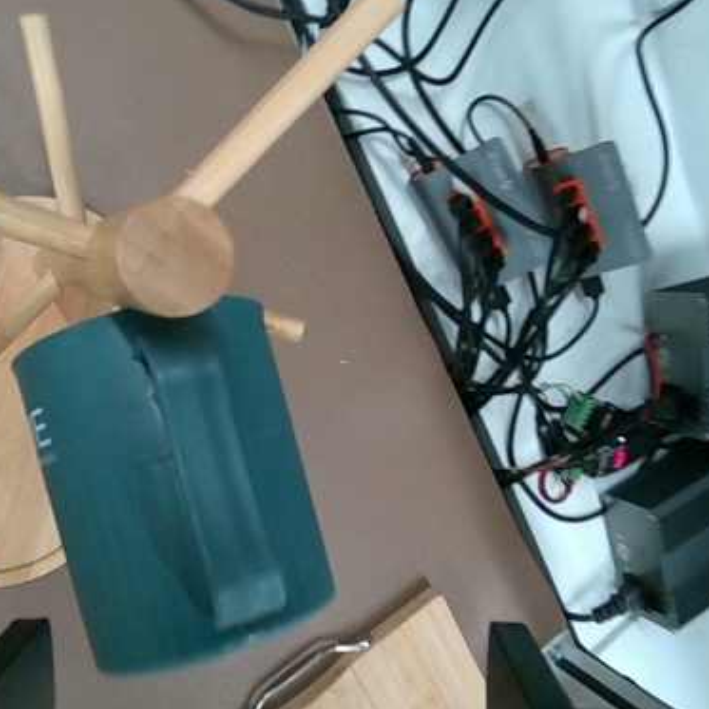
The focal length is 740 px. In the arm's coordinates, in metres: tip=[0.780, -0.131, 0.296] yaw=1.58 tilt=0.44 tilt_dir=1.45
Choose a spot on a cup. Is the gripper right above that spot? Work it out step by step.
Cup: at (177, 474)
Spot straight below the gripper: (240, 628)
Gap right in the image ≈ -0.012 m
Gap up in the image ≈ 0.038 m
Image right, in the arm's axes = (cos(yaw), sin(yaw)) = (cos(1.58), sin(1.58)) = (-0.009, 1.000)
Image up, in the arm's axes = (-sin(yaw), cos(yaw)) = (-1.000, -0.009)
Move = gap right × image right + gap up × image up = -0.012 × (-0.009, 1.000) + 0.038 × (-1.000, -0.009) = (-0.038, -0.012) m
Goal = tip + move = (0.780, -0.131) + (-0.038, -0.012) = (0.742, -0.143) m
Length of the move = √((-0.038)² + (-0.012)²) = 0.040 m
Lined up (within 0.02 m)? 0.040 ≥ 0.02, so no
